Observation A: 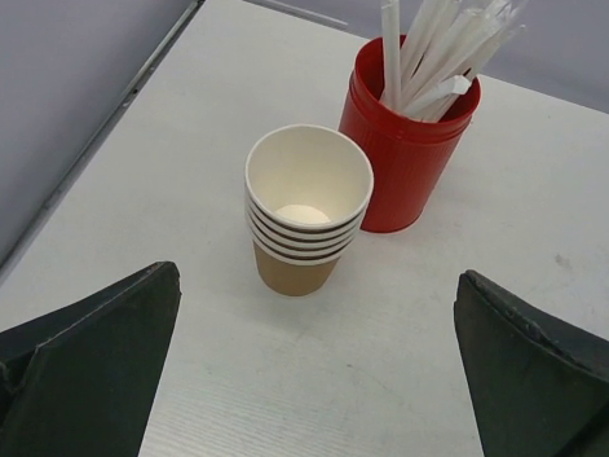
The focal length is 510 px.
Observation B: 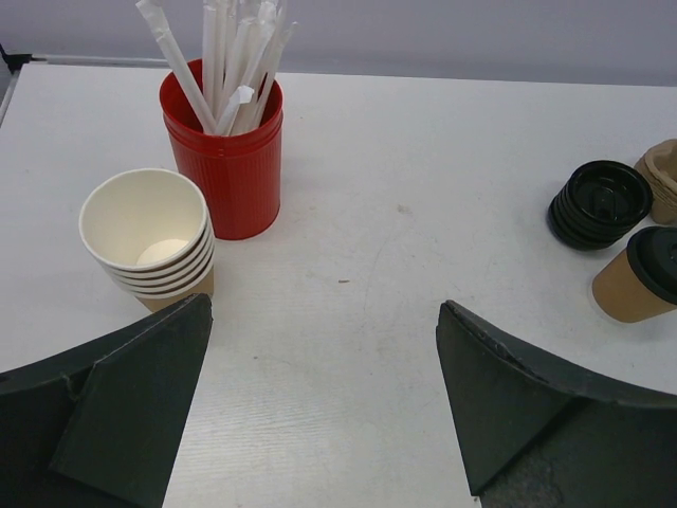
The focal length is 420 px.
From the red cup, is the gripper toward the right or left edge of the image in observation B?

right

